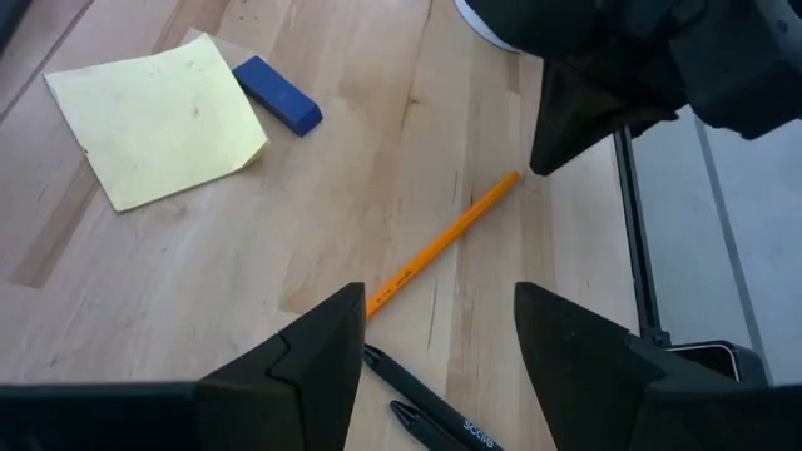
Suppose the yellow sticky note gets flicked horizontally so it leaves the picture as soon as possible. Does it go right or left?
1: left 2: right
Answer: 1
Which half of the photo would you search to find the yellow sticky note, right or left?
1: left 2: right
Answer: 1
